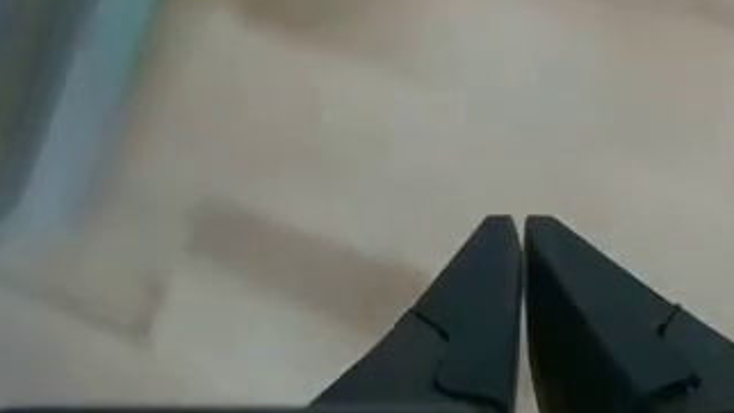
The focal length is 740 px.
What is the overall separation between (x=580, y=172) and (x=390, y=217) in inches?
1.92

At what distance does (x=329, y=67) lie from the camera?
7.64 inches

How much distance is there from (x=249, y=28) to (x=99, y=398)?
0.348ft

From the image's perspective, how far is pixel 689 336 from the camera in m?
0.07

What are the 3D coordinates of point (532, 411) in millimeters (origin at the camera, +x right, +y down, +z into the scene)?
(41, 50, 182)

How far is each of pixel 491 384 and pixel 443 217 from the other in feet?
0.41

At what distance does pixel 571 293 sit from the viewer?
3.10 inches

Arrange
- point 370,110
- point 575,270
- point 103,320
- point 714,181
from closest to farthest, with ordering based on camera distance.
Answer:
point 575,270 < point 714,181 < point 370,110 < point 103,320

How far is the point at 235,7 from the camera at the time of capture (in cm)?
20.1

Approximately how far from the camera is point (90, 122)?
0.692ft

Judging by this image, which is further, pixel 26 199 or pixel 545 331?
pixel 26 199

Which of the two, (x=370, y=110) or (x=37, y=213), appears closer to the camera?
(x=370, y=110)

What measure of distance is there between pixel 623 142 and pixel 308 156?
8.0cm

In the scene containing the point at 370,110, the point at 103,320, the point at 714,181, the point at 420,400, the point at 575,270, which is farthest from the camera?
the point at 103,320

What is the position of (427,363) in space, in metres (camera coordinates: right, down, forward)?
(0.005, 0.013, 0.065)

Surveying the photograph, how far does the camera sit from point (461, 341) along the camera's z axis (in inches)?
2.71

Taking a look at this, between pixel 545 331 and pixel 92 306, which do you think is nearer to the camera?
pixel 545 331

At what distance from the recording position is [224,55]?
0.20m

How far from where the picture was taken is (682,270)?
17.1 cm

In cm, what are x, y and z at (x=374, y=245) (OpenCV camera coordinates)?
(0.3, 1.0, 19.2)

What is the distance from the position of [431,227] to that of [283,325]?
0.152ft

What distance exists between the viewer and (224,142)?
20.2 cm

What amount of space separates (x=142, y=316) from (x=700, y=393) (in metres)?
0.17
